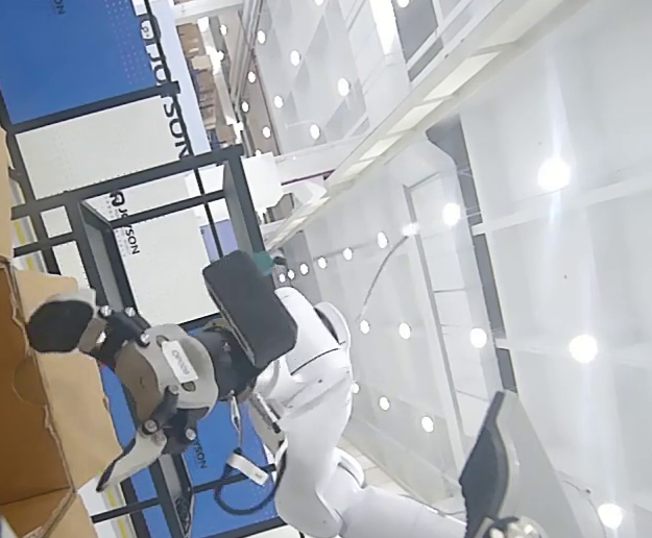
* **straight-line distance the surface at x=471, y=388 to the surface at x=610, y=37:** 3.4 metres
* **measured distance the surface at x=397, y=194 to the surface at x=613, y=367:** 2.9 metres
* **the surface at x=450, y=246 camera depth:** 5.7 metres
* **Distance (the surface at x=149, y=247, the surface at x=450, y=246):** 3.6 metres
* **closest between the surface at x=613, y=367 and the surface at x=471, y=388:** the surface at x=613, y=367
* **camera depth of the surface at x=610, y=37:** 4.1 metres
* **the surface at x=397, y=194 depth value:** 6.2 metres
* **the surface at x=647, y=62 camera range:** 3.9 metres
